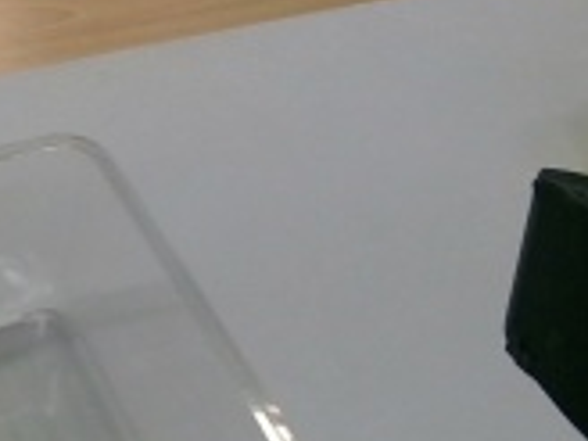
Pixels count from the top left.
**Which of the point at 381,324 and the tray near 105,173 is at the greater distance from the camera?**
point at 381,324

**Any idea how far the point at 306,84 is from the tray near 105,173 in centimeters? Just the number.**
19.3

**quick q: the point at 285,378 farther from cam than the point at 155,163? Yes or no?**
No.

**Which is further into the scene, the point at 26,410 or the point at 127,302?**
point at 127,302

